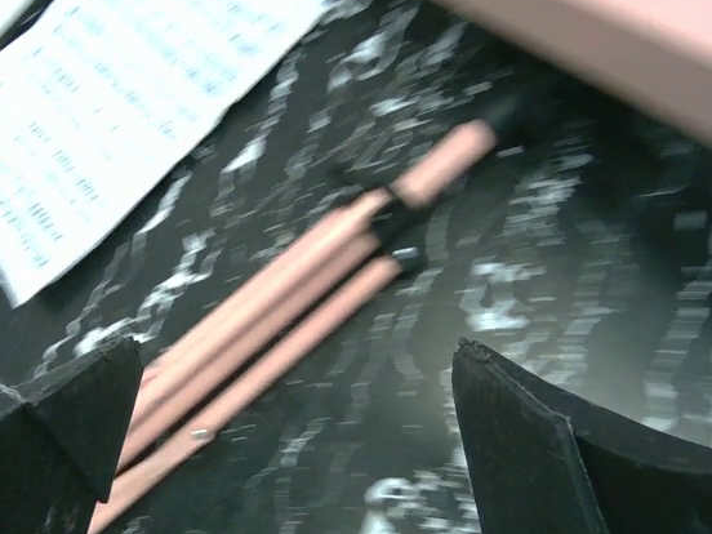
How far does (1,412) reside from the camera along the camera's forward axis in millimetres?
88

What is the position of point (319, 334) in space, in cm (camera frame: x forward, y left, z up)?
(31.6, 2.1, -3.9)

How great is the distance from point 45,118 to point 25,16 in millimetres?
109

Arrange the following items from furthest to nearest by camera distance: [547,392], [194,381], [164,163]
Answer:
[164,163]
[194,381]
[547,392]

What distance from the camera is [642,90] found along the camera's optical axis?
0.233 m

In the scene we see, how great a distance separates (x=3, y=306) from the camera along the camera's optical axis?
38.0 centimetres

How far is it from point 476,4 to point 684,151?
0.473 feet

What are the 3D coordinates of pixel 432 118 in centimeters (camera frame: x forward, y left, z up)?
(35.8, -4.7, 9.3)

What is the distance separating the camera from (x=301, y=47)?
394 mm

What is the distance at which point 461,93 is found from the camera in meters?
0.359

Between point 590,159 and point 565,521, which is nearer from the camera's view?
point 565,521

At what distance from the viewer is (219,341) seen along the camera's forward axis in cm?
29.3

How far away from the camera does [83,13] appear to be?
44.5cm

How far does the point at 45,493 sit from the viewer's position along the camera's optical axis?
95mm

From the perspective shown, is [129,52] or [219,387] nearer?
[219,387]

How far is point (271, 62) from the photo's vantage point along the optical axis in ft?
1.280

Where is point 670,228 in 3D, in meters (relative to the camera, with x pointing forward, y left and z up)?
(0.310, -0.168, 0.020)

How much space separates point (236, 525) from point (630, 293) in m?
0.249

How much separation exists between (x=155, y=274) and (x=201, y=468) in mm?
129

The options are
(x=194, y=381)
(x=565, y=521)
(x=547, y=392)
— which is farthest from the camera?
(x=194, y=381)

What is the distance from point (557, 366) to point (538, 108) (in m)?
0.139

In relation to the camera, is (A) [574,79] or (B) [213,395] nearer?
(B) [213,395]

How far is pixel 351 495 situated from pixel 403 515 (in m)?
0.029
